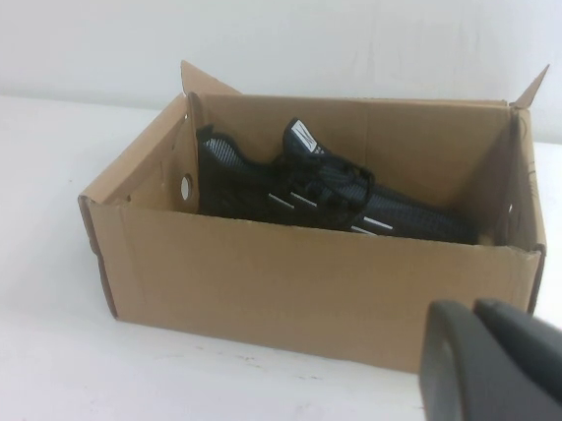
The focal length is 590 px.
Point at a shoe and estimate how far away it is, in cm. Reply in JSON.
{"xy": [326, 190], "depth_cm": 51.9}
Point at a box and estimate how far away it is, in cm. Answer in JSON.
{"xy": [305, 283], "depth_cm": 40.8}
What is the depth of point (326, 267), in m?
0.391
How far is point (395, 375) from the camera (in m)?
0.440
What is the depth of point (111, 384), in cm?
45.6
